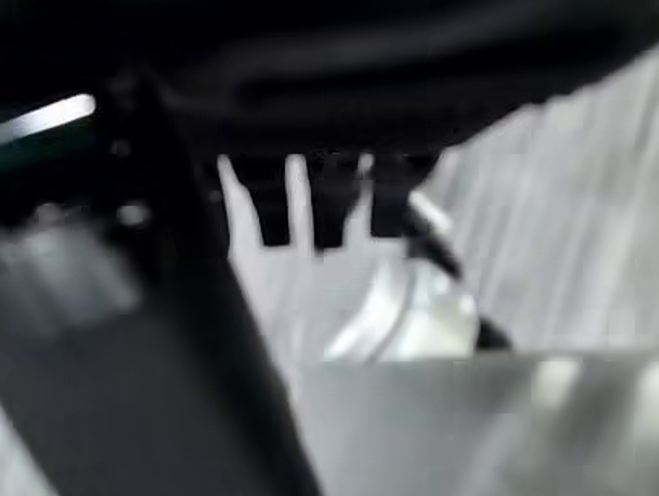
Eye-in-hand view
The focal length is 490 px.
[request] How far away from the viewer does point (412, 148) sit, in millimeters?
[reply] It's roughly 78 millimeters from the lens.
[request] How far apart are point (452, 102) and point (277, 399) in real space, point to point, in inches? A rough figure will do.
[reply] Approximately 2 inches.
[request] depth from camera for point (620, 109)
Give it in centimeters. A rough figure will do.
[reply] Somewhere near 62 centimeters.
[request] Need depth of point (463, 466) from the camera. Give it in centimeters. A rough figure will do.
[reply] About 11 centimeters from the camera.
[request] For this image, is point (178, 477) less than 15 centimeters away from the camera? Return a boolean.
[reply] true
